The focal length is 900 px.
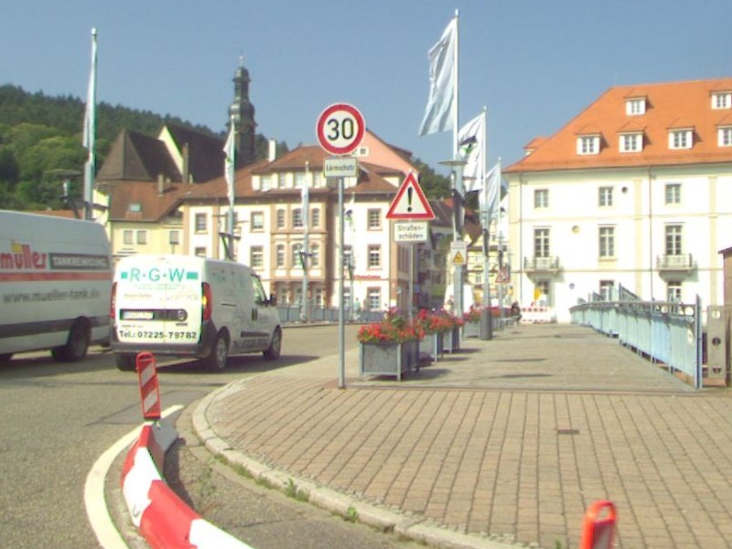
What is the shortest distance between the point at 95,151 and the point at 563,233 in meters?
43.0

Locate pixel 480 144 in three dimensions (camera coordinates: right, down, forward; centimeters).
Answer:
(466, -513, 3675)

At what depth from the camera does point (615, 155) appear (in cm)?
6333

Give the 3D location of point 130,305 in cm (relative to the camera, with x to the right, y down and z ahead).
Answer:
(-369, 47, 1424)

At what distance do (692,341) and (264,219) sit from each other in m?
69.5

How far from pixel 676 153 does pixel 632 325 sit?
4651 centimetres

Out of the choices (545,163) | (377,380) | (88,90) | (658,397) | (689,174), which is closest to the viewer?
(658,397)

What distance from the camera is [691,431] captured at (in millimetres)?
8068

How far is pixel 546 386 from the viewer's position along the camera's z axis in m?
11.0

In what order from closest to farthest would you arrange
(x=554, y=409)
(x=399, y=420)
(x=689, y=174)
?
1. (x=399, y=420)
2. (x=554, y=409)
3. (x=689, y=174)

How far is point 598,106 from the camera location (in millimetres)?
68511

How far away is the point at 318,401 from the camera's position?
981 centimetres

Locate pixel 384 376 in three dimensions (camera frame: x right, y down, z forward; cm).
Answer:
(25, 132, 1220)

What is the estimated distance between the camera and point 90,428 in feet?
28.9

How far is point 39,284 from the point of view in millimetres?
15653

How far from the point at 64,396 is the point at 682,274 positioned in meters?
55.5

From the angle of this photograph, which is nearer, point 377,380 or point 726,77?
point 377,380

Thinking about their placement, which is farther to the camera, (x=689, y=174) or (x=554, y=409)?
(x=689, y=174)

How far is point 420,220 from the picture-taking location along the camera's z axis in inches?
562

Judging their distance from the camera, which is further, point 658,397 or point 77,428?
point 658,397

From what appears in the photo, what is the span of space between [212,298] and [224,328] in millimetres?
754

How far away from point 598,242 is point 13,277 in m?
52.6

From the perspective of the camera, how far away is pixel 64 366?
50.5 feet
